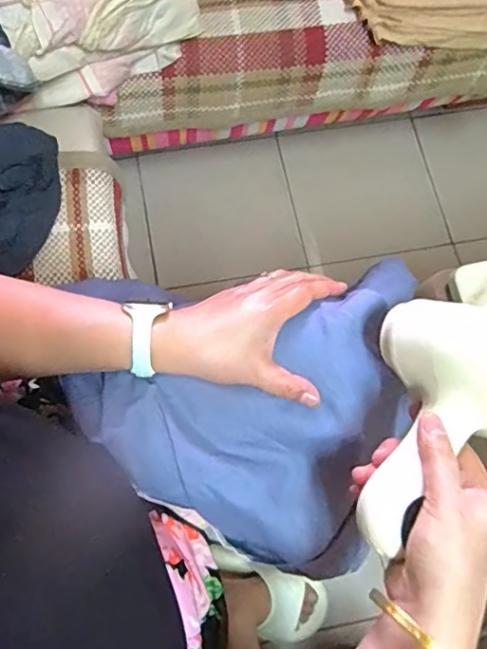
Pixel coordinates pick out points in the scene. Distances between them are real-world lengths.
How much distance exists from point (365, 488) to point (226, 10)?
2.201 feet

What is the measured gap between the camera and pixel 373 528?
37.7 cm

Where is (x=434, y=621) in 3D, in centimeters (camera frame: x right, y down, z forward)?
(10.8, 16.9, 33.7)

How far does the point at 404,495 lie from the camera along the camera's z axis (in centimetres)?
38.8

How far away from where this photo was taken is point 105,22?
586 mm

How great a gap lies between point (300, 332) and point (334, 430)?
8.4cm

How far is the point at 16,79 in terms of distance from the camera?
1.834ft

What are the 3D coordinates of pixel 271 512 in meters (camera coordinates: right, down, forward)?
(0.020, 0.151, 0.452)

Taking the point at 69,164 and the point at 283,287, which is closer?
the point at 283,287

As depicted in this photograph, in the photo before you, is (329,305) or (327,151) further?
(327,151)

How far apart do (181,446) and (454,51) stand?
2.376ft

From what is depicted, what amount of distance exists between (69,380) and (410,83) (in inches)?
27.98

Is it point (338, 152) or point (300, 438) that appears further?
point (338, 152)

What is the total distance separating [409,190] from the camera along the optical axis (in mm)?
1042

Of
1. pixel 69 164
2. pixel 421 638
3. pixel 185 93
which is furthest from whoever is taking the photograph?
pixel 185 93

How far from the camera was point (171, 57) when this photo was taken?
69.6 centimetres

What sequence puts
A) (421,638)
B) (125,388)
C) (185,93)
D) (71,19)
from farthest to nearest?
(185,93) > (71,19) > (125,388) > (421,638)

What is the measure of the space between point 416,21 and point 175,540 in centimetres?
73.5

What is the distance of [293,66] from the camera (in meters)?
0.748

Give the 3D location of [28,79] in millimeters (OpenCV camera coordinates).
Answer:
(-250, -285, 561)

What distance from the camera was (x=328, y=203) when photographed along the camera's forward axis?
107.4 cm

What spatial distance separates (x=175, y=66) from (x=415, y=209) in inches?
22.37

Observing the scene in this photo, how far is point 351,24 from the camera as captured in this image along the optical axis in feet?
2.440
